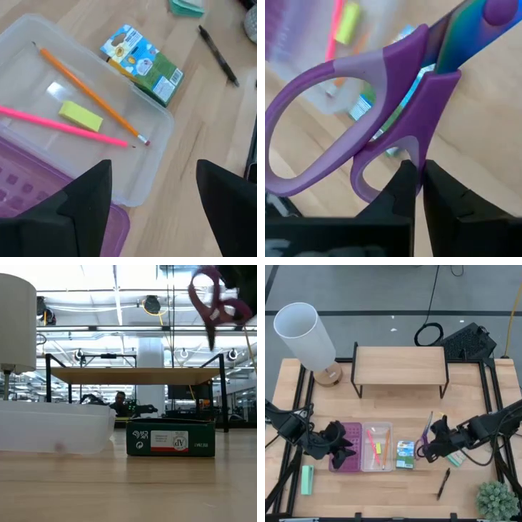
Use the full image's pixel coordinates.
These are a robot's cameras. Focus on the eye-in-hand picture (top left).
(1) The pink pencil at pixel x=51, y=123 within 10 cm of the fingers' ends?
Solution: no
(2) Given the gripper's current pointing direction, how far ahead of the fingertips is the orange pencil at pixel x=91, y=92 (centimeters)?
Solution: roughly 19.2 cm
(3) The gripper needs to line up with the orange pencil at pixel x=91, y=92; what side-to-side move does that take (centimeters)?
Solution: 6.5 cm left
